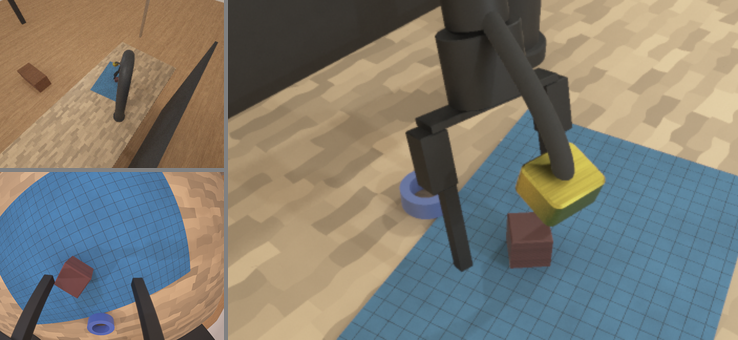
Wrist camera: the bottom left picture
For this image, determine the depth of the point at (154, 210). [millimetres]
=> 130
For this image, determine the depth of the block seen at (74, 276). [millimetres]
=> 106
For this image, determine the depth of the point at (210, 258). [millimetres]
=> 168
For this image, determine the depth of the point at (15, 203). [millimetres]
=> 101
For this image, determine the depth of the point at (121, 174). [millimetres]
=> 113
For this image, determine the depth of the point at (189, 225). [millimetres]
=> 143
